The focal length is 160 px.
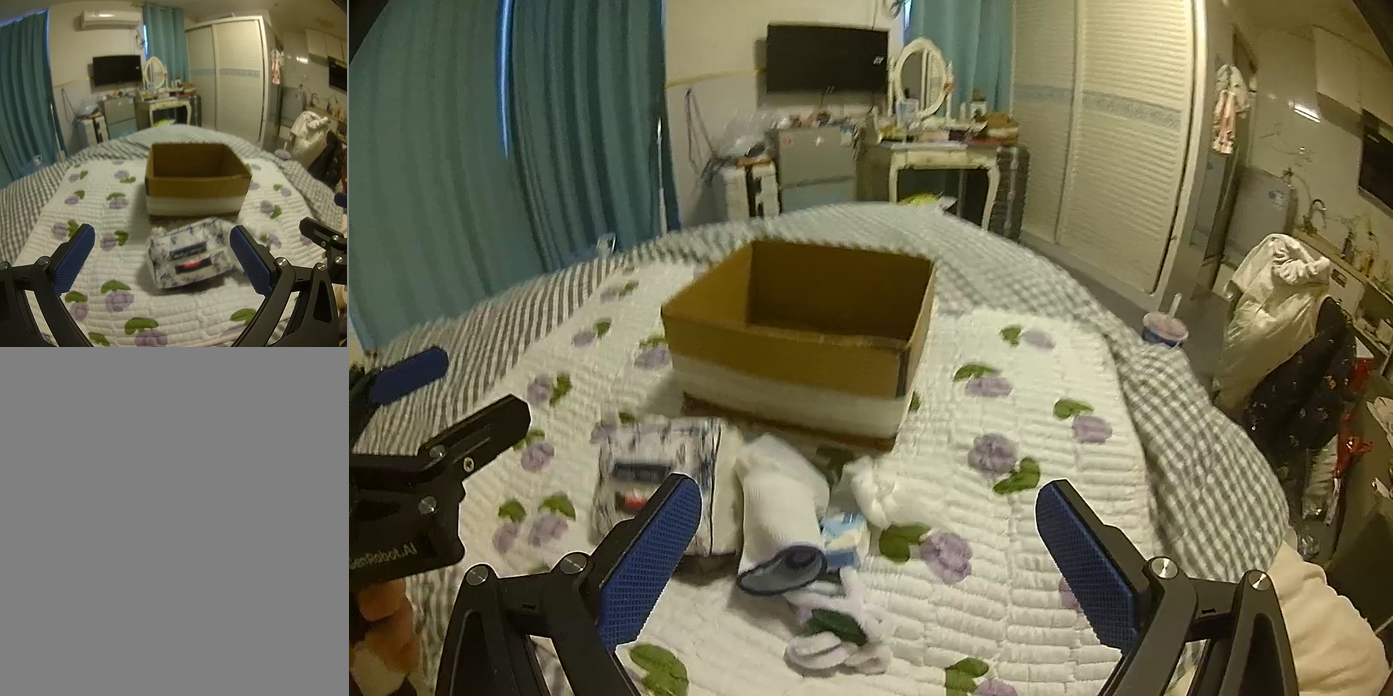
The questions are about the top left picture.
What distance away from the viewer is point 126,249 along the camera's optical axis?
29.2 cm

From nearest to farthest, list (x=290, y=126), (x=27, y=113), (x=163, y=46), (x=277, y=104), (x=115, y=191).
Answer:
(x=115, y=191) < (x=27, y=113) < (x=163, y=46) < (x=277, y=104) < (x=290, y=126)

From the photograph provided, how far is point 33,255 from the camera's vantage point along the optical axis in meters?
0.223

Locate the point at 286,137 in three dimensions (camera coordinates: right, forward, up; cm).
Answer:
(229.6, 269.7, 73.6)

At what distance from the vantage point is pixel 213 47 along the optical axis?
6.709 feet

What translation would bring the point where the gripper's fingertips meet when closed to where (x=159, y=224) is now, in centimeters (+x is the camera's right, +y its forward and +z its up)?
(-1.9, 21.5, -7.1)

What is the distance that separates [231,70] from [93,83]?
78.26 inches

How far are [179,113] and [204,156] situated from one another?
238.0cm

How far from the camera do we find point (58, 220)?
32.4 centimetres

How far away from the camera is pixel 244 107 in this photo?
2.157m

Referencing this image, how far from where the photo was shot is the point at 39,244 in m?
0.255

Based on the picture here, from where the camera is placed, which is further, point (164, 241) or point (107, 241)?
point (107, 241)

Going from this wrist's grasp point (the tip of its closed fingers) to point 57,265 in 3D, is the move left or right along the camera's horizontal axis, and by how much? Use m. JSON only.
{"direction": "left", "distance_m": 0.044}

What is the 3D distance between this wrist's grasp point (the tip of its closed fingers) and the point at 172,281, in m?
0.131

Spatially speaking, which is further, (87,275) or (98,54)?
(98,54)

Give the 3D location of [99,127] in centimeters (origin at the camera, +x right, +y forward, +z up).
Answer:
(-83.6, 169.7, 53.2)

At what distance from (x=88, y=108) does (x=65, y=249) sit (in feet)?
6.505

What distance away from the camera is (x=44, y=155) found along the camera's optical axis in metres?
1.674

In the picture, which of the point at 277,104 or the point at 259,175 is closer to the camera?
the point at 259,175

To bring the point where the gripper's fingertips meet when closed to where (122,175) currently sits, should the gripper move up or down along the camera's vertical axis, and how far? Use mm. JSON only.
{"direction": "up", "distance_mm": 35}

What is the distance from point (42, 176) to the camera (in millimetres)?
461

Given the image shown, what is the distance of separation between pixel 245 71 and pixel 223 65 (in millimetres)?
393

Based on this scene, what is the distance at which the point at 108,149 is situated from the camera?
0.627m

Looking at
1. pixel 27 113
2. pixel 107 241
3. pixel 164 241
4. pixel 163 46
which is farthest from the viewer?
pixel 163 46

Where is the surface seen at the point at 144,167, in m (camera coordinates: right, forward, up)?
(-0.096, 0.537, 0.021)

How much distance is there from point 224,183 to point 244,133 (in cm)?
236.9

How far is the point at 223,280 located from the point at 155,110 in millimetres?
2396
